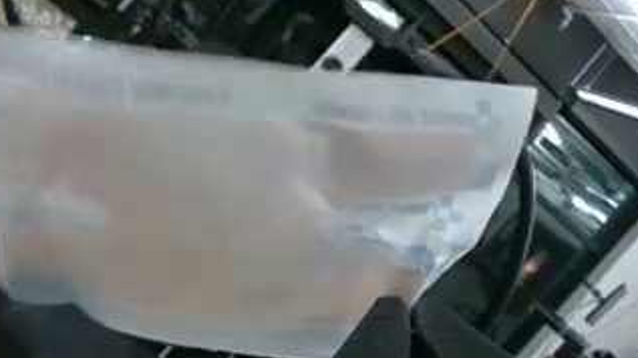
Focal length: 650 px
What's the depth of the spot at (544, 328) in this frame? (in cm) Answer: About 424.1 centimeters from the camera.
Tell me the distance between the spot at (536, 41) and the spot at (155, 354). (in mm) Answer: They're about 4577 millimeters apart.
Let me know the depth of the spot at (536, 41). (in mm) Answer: The spot at (536, 41) sits about 4383 millimeters away.
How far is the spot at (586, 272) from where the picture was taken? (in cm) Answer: Roughly 448.5 centimeters from the viewpoint.
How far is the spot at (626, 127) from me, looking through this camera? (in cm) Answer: About 447.2 centimeters.
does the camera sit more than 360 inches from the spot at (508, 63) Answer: No
